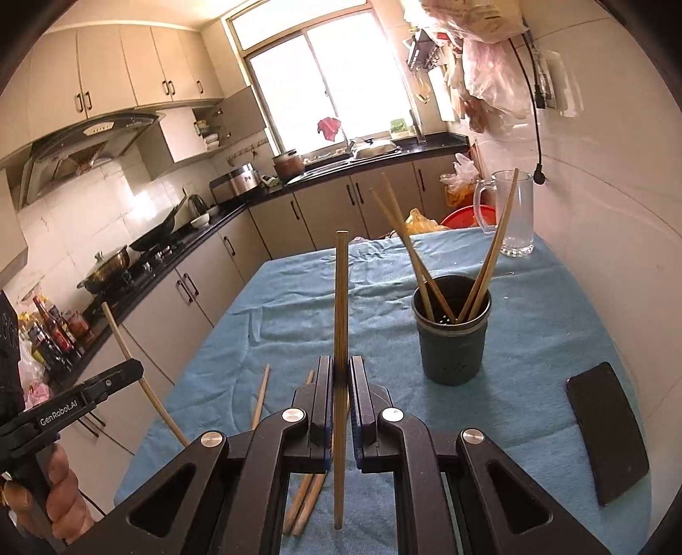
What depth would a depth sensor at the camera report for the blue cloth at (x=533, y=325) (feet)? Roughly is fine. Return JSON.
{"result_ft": 1}
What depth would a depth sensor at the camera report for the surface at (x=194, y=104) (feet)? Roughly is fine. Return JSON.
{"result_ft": 4}
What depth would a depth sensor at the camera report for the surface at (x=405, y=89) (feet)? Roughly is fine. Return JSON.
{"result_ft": 4}
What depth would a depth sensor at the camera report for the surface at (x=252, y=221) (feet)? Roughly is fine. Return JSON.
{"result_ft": 5}
